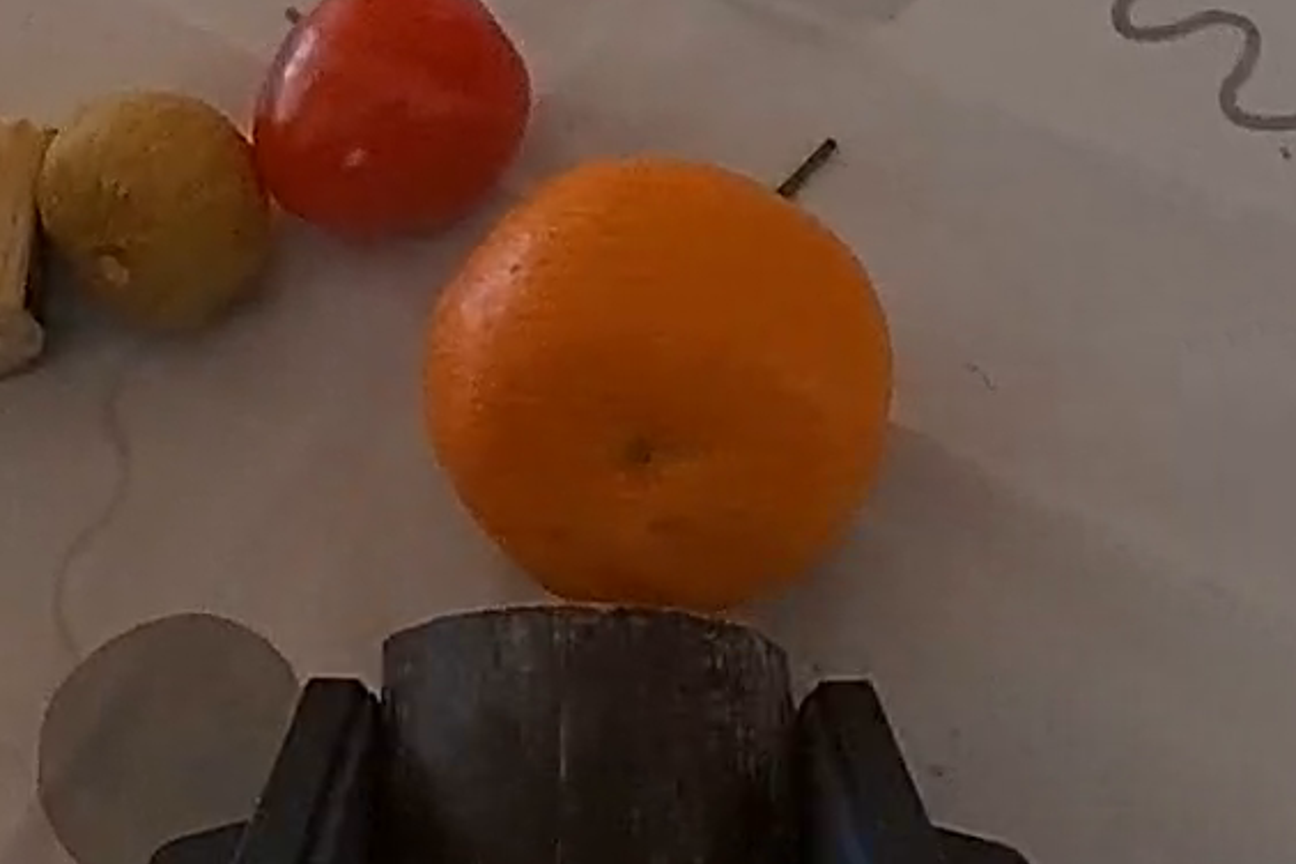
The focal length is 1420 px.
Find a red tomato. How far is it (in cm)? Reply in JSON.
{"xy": [389, 102], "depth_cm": 14.5}
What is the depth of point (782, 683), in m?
0.11
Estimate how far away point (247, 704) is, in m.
0.14
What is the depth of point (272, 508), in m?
0.15
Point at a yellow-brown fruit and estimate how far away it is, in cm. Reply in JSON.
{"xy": [159, 212], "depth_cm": 14.5}
